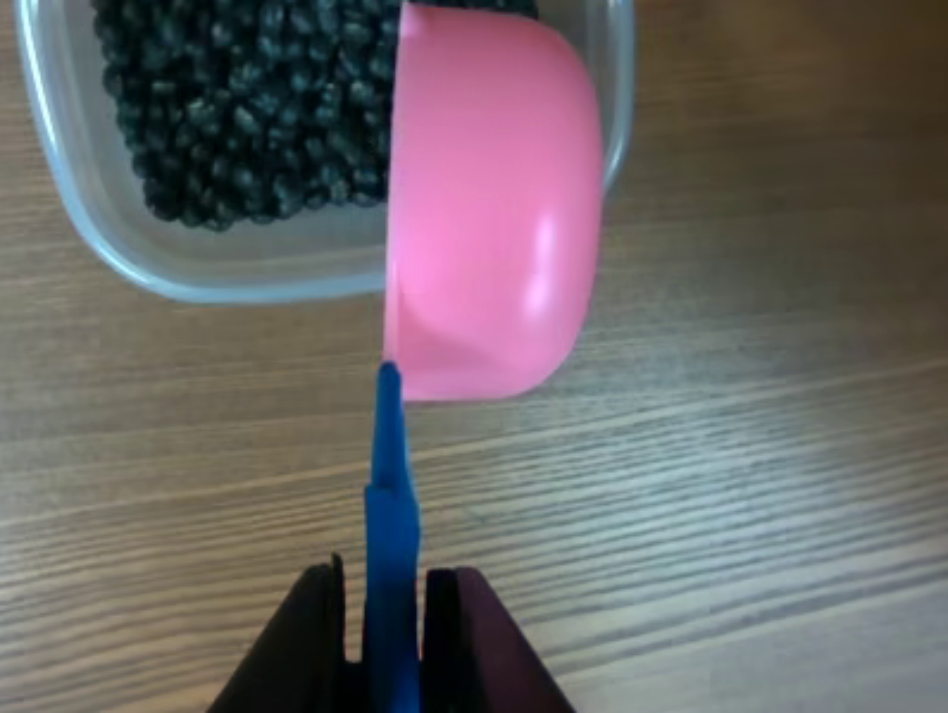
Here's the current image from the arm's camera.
1. Suppose the bowl seen at (x=179, y=270) gets bumped rightward in the photo. Does that move it toward the centre? Answer in JSON.
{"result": "yes"}
2. If you read the photo like a line of English text, does the bowl seen at (x=179, y=270) come before or after the middle? Answer in JSON.
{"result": "before"}
